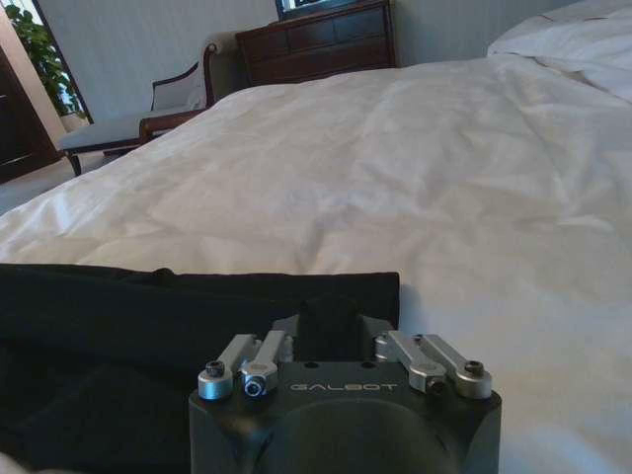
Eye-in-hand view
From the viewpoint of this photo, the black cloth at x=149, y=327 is 0.280 m away.
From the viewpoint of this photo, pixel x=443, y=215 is 0.414 m away.
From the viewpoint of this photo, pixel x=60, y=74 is 4.613 m away.
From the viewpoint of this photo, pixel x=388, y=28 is 2.633 m away.
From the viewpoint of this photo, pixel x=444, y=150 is 0.548 m away.
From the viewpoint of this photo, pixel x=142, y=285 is 0.312 m away.
